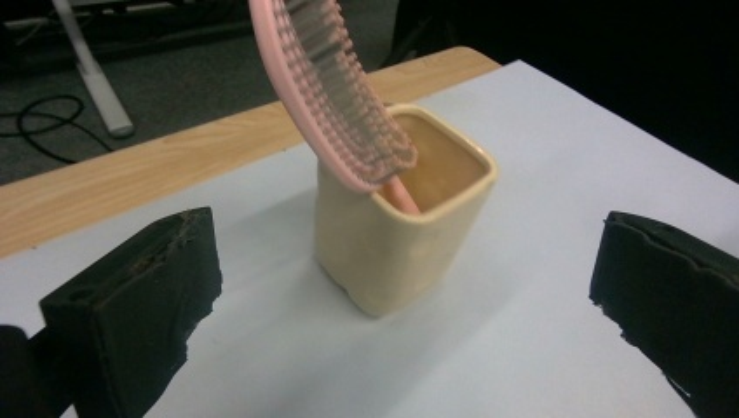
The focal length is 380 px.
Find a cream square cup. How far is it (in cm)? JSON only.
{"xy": [396, 235], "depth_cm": 18.6}
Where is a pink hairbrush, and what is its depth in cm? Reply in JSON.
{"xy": [332, 96], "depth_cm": 14.7}
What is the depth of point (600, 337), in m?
0.28
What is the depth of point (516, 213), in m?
0.35
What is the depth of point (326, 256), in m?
0.26
